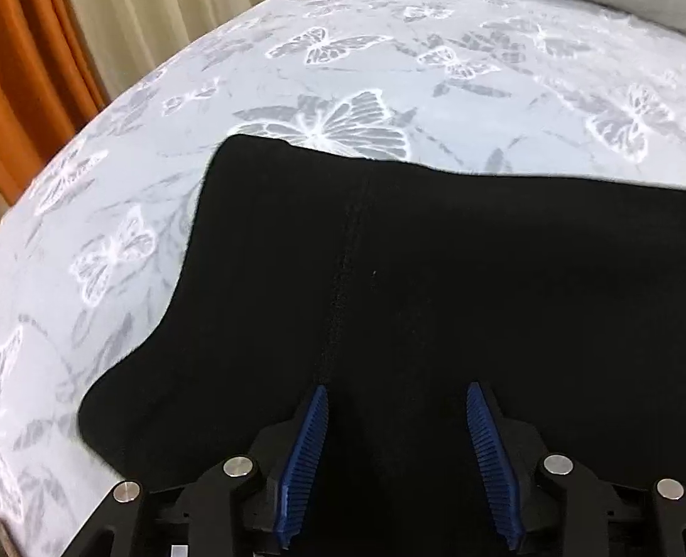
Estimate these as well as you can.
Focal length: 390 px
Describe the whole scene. A piece of black fabric lies on a pale grey cover printed with white butterflies and grey leaves. Two dark gripper fingers with blue ribbed pads reach in from the bottom edge. Orange and cream drapery hangs in the upper left corner.
Give the depth of the butterfly-print sheet at (460, 81) relative to the camera. Measure in inches. Round it. Answer in JSON. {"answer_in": 11}
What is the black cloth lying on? A pale, butterfly-patterned cover
Find the difference in distance from the camera, point (246, 28) versus point (278, 82). Measure in inches. Round it. Answer in JSON. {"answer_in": 6}
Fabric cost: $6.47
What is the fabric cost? The fabric cost is $6.47.
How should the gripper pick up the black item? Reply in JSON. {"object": "black fabric", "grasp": "pinch a fold or edge between the fingertips", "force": "gentle", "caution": "avoid catching the cover underneath"}
